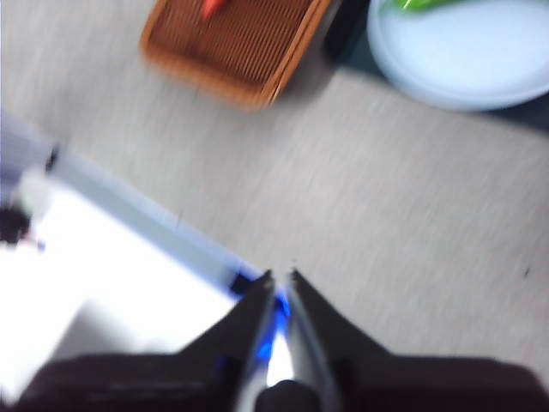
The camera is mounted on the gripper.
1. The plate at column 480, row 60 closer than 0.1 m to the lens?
No.
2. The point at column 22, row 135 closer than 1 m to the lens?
Yes.
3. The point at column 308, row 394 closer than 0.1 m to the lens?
Yes.
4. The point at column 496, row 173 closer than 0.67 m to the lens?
Yes.
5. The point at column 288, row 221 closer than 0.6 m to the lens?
Yes.
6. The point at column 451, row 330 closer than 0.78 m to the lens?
Yes.
